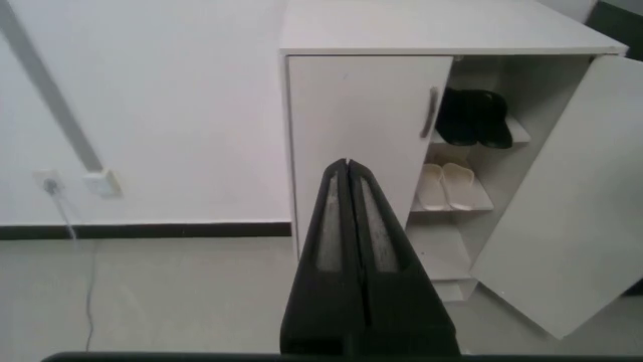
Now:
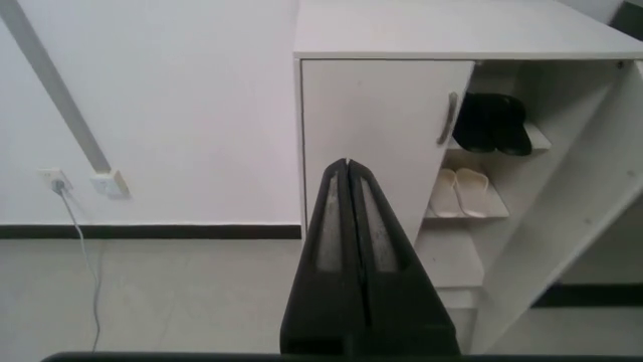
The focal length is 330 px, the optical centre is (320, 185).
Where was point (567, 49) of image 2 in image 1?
[539, 45]
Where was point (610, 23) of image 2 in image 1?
[585, 21]
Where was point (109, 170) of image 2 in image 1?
[100, 169]
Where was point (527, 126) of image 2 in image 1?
[509, 120]
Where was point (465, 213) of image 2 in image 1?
[451, 206]
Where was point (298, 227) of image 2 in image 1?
[289, 224]
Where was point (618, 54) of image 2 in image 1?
[586, 50]
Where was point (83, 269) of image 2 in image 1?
[76, 270]
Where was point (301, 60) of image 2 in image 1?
[288, 56]
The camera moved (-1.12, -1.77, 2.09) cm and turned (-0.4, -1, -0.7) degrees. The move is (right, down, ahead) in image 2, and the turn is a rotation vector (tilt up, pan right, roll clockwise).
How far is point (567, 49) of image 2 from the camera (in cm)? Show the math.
In image 1: (539, 45)
Lens distortion: small
With the camera's turn undone = (539, 45) rotated by (0.4, 1, 0.7) degrees = (550, 43)
Disparity in x = 550 - 567 = -17 px
Pixels from centre = 550 - 320 = 230 px
Depth = (focal length * move right - pixels from centre * move ahead) / disparity = (330 * (-1.12) - 230 * 2.09) / (-17) = (-369.6 - 480.7) / (-17) = -850.3 / (-17) = 50.0 cm
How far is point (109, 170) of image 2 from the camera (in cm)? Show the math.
In image 1: (100, 169)
Lens distortion: small
With the camera's turn undone = (100, 169) rotated by (0.4, 1, 0.7) degrees = (108, 164)
Disparity in y = 164 - 170 = -6 px, too small to triangulate
Depth by eye: about 103.0 cm
